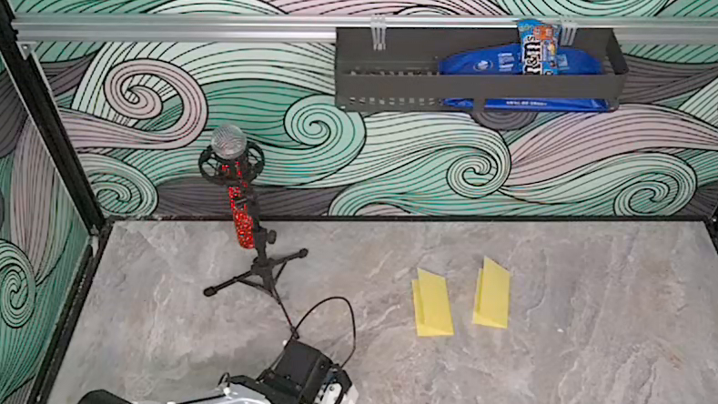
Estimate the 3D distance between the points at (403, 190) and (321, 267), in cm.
21.2
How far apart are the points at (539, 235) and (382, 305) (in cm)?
33.1
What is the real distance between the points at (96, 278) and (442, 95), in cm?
67.8
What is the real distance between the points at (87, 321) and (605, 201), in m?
0.949
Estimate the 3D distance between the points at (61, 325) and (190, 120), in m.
0.419
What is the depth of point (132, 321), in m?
1.090
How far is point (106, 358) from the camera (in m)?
1.046
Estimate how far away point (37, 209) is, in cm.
109.2
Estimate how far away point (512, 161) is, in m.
1.191
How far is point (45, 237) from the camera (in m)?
1.109
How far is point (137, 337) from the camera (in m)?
1.070
